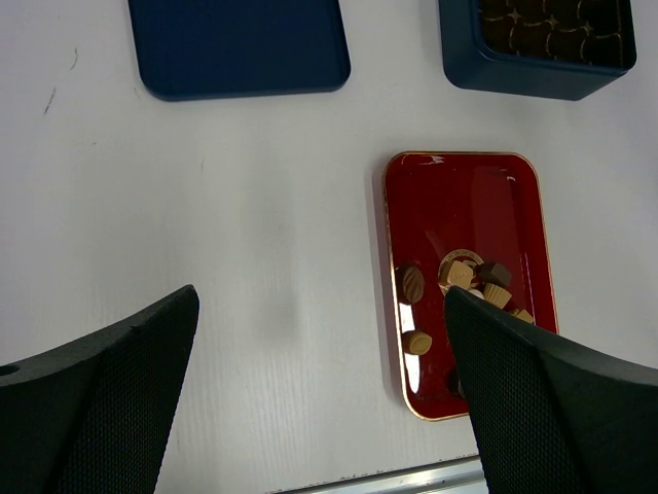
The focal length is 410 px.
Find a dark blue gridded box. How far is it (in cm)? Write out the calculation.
Location: (547, 48)
Opposite edges: (442, 49), (634, 49)
Size in pixels = 634 - 442 = 192 px
Actual size ≈ 19.2 cm
Depth = focal length · actual size / size in pixels = 410 · 19.2 / 192 = 41.0 cm
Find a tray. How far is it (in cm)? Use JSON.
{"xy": [465, 206], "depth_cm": 39.5}
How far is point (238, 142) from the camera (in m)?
0.35
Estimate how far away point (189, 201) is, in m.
0.33
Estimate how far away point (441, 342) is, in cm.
37.1
